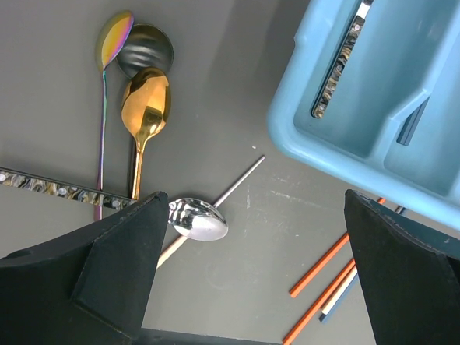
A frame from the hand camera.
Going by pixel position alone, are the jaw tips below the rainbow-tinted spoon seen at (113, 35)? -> Yes.
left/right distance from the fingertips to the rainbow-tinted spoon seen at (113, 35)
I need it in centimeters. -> Left 12.0 centimeters.
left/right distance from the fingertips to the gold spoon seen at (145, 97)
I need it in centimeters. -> Left 10.1 centimeters.
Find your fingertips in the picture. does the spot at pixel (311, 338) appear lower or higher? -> Lower.
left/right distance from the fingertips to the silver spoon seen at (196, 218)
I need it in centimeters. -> Left 5.7 centimeters.
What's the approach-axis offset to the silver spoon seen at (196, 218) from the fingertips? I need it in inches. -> ~2.6 inches.
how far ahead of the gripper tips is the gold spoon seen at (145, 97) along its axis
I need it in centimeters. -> ~14.0 centimeters.
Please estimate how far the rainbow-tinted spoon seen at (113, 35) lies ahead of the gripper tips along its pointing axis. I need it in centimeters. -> ~15.9 centimeters.
